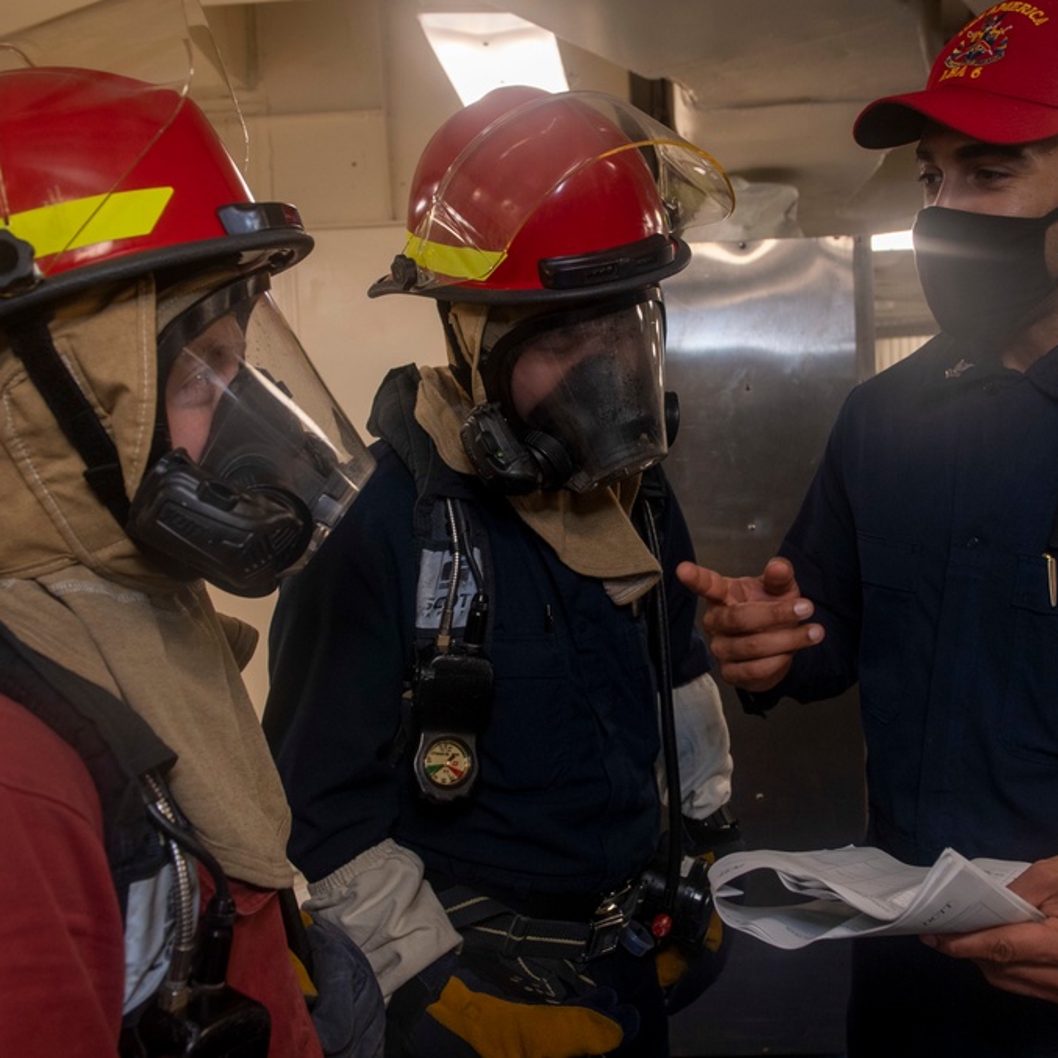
**If I'm looking through this camera, how far away is the red firefighter helmet at pixel [550, 202]?**
~117.5cm

**I'm curious how long the black scba face mask at pixel [243, 449] is.**
~20.0cm

**Please determine how far apart the red firefighter helmet at pixel [550, 202] and the black scba face mask at pixel [243, 449] are.**
~44.0cm

**From the camera, how far is the black cloth face mask at pixel [991, 263]?**
~113.6cm

